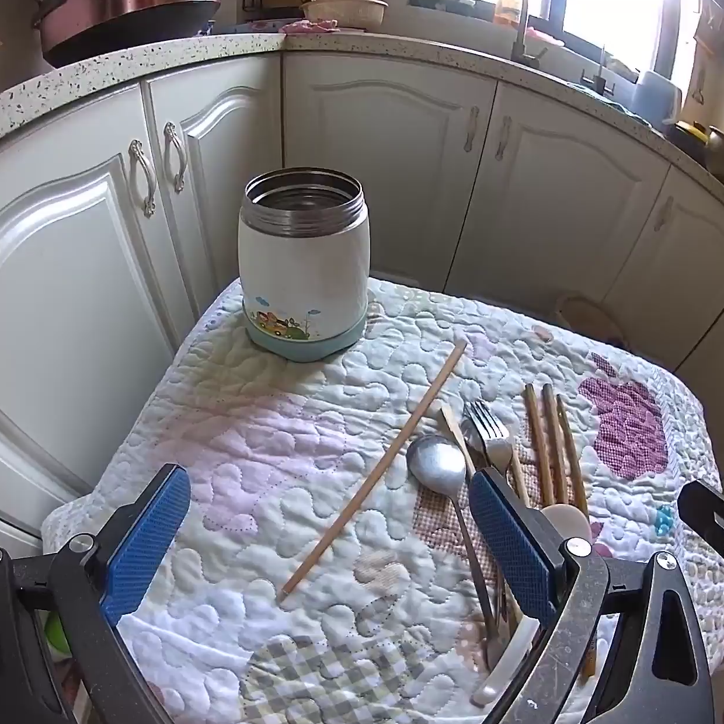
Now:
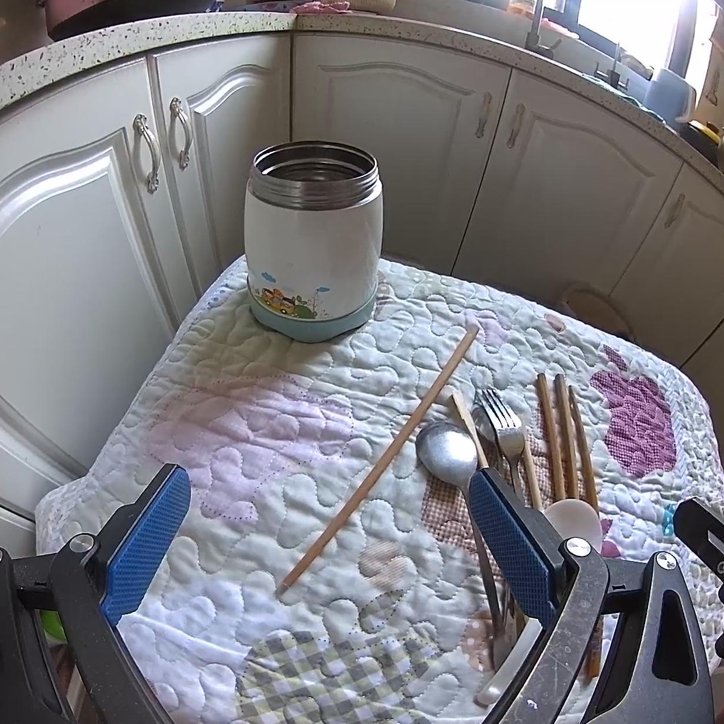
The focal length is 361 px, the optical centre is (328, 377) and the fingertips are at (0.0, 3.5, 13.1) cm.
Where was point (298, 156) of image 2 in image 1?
[288, 183]
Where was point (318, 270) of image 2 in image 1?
[309, 293]
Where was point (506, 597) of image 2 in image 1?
[498, 601]
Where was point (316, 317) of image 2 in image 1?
[308, 338]
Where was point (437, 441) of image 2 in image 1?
[427, 453]
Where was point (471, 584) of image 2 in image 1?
[463, 588]
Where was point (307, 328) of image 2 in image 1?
[300, 348]
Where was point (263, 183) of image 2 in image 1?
[254, 212]
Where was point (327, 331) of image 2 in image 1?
[320, 351]
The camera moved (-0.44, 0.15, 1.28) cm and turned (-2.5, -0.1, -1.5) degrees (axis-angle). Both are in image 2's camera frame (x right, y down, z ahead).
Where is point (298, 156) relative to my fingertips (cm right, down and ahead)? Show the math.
Same point in image 1: (288, 183)
Lens distortion: too large to triangulate
Depth by eye ≈ 22.7 cm
Right of the camera ≈ -2.2 cm
Down from the camera ≈ -16.0 cm
From the fingertips = (right, down, depth) − fingertips = (-2.2, -16.0, 22.7) − (0.0, 3.5, 13.1) = (-2.2, -19.5, 9.6) cm
Between the fingers? no
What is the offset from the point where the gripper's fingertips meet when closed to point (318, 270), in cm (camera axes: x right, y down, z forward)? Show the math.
Same point in image 1: (309, 293)
Lens distortion: small
With the camera's turn undone = (309, 293) rotated by (2.5, 0.1, 1.5) degrees = (312, 276)
Shift in x = 312 − 318 = -6 px, too small to triangulate
Depth by eye ≈ 22.3 cm
Right of the camera ≈ -0.6 cm
Down from the camera ≈ -6.8 cm
From the fingertips = (right, down, depth) − fingertips = (-0.6, -6.8, 22.3) − (0.0, 3.5, 13.1) = (-0.6, -10.3, 9.2) cm
Between the fingers? no
